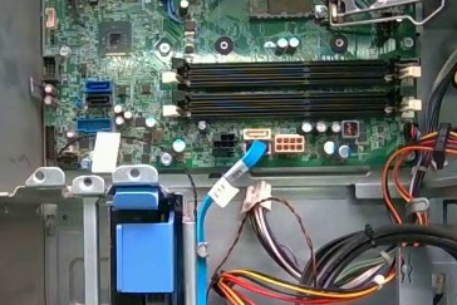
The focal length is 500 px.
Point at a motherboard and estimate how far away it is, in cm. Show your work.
Position in the image: (193, 43)
Opposite edges: (43, 38), (416, 38)
Size in the image = 416 - 43 = 373 px
Real size: about 24.4 cm
Distance = focal length * real size / size in the image = 500 * 24.4 / 373 = 32.7 cm
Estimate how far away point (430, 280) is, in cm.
28.0
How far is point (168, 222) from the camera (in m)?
0.189
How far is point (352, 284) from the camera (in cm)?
30.8
